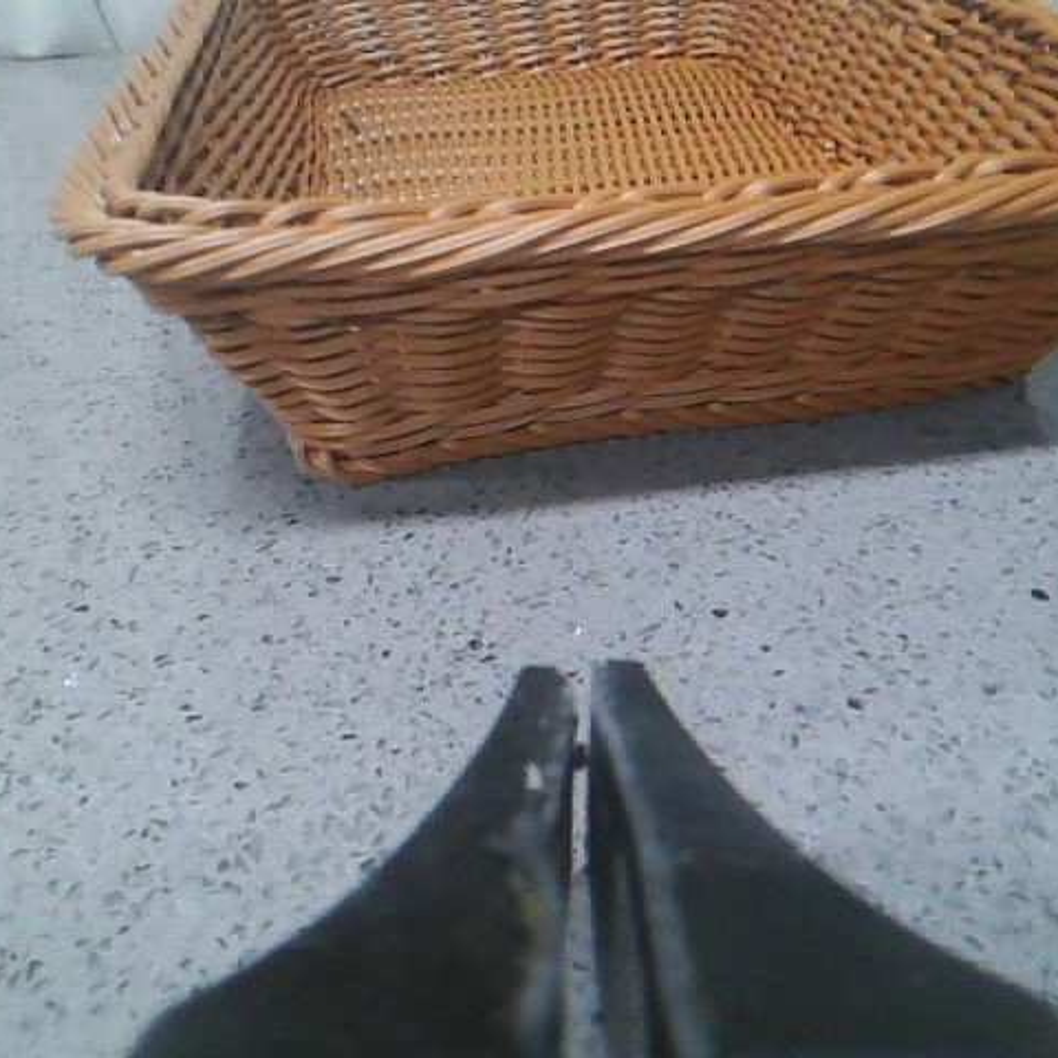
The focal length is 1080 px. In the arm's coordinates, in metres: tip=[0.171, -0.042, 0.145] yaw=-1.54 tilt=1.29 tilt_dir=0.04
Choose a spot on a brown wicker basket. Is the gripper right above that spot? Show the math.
Brown wicker basket: pixel (463, 230)
Where the gripper would land: (564, 991)
Offset right in the picture ≈ -0.017 m
Offset up in the picture ≈ 0.093 m
Picture right, in the arm's axes = (cos(yaw), sin(yaw)) = (cos(-1.54), sin(-1.54)) = (0.031, -1.000)
Picture up, in the arm's axes = (-sin(yaw), cos(yaw)) = (1.000, 0.031)
Move = offset right · picture right + offset up · picture up = -0.017 · (0.031, -1.000) + 0.093 · (1.000, 0.031) = (0.092, 0.020) m
Goal = tip + move = (0.171, -0.042) + (0.092, 0.020) = (0.263, -0.022) m
Length of the move = √(0.092² + 0.020²) = 0.094 m
Lined up (within 0.02 m)? 0.094 ≥ 0.02, so no
